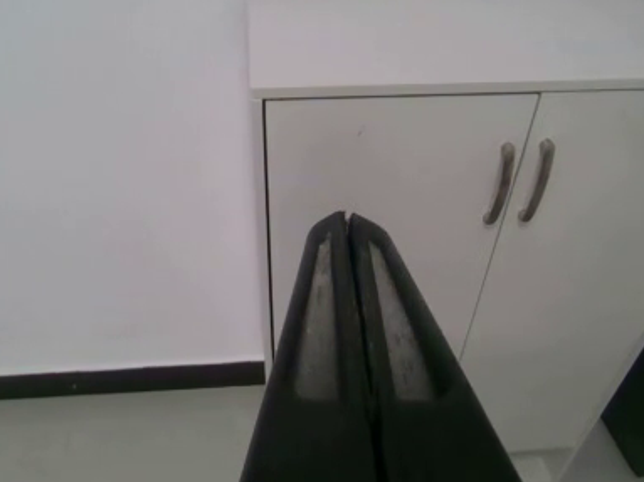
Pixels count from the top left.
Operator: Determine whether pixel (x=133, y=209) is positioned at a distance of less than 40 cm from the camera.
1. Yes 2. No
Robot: 2
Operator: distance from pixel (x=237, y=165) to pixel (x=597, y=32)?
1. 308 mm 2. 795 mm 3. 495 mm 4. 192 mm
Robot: 3
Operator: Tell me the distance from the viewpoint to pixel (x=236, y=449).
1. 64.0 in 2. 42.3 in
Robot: 2
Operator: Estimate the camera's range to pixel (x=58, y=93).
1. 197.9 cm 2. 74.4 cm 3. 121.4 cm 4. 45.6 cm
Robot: 2
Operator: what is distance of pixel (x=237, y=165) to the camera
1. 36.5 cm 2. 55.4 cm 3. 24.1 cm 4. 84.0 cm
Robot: 4
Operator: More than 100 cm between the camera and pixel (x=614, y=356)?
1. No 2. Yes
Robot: 1
